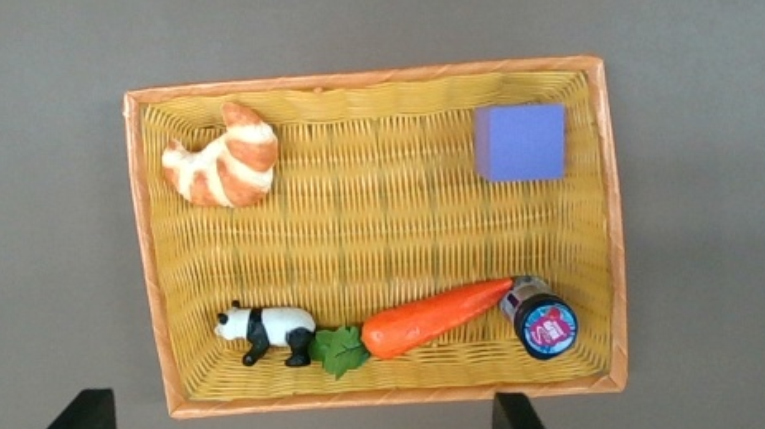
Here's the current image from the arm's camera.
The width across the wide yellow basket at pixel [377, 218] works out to 0.28 m.
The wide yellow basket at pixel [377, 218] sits 0.59 m from the camera.
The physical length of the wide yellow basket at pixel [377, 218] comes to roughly 0.40 m.
